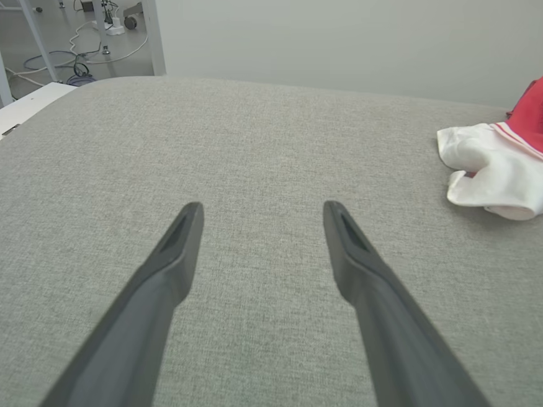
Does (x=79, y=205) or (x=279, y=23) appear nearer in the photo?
(x=79, y=205)

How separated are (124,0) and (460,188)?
98.68 inches

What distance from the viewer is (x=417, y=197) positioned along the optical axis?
0.246 metres

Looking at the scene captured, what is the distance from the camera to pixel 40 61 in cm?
125.1

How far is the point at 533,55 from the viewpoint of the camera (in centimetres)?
55.4

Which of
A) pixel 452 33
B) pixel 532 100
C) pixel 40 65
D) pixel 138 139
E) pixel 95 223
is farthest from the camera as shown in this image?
pixel 40 65

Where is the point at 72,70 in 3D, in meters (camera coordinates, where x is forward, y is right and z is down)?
(1.191, -0.839, -0.565)

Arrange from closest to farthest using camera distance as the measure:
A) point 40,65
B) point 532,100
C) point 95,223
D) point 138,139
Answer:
point 95,223 < point 138,139 < point 532,100 < point 40,65

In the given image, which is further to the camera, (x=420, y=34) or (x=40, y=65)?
(x=40, y=65)

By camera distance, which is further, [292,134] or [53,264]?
[292,134]

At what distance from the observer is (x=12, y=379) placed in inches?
5.61

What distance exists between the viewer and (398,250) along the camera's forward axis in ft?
0.686

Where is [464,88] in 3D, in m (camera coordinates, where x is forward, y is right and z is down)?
(0.610, 0.382, -0.229)

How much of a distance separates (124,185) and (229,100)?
16.9 cm

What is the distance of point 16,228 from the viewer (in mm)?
201

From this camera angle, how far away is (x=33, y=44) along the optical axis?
4.577ft

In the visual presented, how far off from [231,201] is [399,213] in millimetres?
126

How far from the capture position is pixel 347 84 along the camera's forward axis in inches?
24.64

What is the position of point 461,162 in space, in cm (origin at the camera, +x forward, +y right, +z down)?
(26.3, 16.0, -3.5)

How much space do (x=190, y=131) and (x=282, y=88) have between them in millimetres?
156

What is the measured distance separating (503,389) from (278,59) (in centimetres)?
60.0

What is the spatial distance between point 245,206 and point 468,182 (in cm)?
16.9

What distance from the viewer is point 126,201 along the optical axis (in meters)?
0.223
